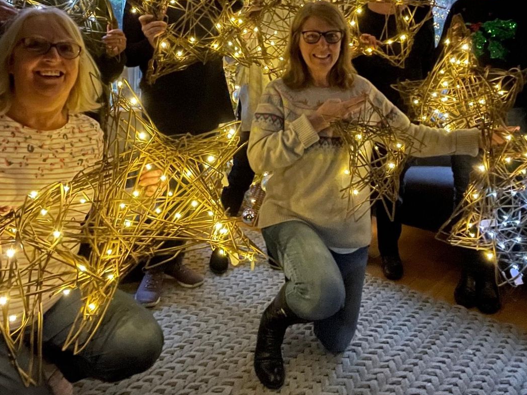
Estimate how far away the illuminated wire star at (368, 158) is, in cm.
132.8
